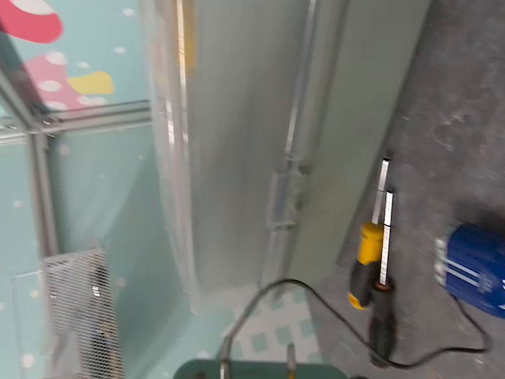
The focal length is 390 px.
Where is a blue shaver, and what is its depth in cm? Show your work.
Position in the image: (485, 267)
Edge pixels: (468, 303), (501, 236)
Size in pixels = √((501 - 468)² + (303 - 236)²) = 75 px
True size ≈ 5.2 cm
Depth = focal length × true size / size in pixels = 390 × 5.2 / 75 = 27.0 cm
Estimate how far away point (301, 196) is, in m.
0.392
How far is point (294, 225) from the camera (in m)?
0.419
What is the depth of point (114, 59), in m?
0.632
